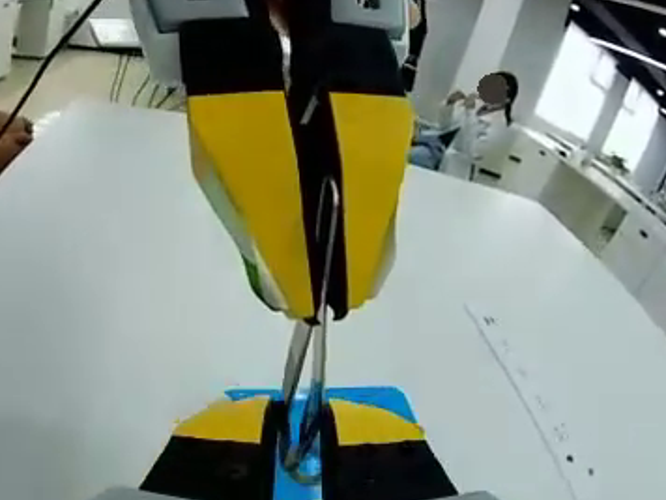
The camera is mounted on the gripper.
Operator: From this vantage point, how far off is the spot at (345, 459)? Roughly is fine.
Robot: 78 millimeters
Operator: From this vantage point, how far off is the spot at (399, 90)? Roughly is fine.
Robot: 87 millimeters
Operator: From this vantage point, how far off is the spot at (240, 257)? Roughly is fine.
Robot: 393 millimeters
